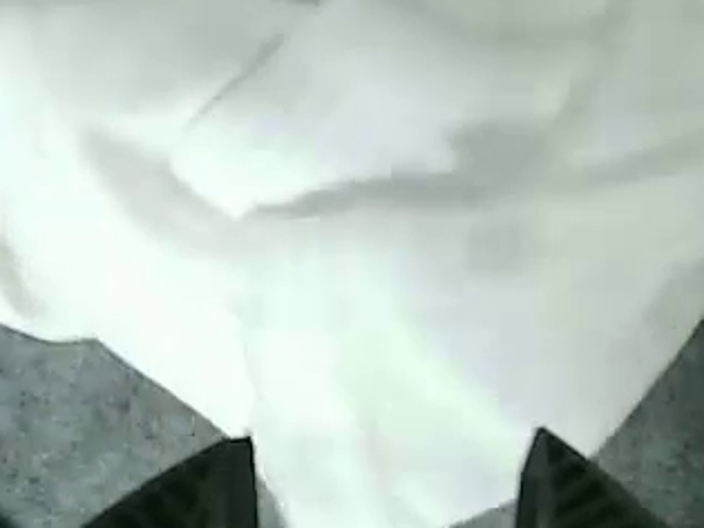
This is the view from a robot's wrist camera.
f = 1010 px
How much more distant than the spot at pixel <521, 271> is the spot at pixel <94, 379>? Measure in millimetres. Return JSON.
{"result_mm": 33}

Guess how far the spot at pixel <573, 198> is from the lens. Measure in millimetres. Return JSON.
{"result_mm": 179}

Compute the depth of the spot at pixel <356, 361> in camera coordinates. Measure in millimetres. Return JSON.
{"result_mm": 191}

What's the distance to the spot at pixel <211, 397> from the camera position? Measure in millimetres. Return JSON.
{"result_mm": 201}

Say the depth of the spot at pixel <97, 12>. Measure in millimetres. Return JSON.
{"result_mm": 174}

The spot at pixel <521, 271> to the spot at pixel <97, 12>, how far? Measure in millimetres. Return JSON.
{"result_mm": 87}

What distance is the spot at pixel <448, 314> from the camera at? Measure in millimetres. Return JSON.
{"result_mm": 184}

